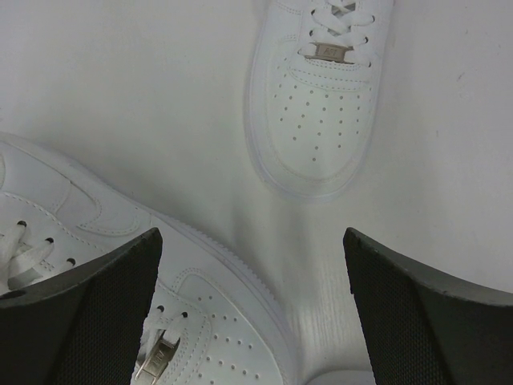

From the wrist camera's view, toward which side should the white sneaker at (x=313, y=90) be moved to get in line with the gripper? left
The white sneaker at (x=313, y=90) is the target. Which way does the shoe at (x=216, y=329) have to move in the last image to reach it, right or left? right
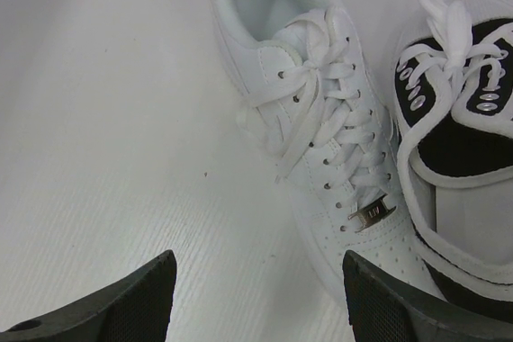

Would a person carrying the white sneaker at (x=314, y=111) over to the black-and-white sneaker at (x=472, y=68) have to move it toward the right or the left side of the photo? right
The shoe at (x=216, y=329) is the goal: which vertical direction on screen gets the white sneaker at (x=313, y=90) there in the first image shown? down
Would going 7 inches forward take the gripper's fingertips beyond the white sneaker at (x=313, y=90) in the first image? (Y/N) Y
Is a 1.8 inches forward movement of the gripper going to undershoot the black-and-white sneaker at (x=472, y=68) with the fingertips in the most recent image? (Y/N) Y
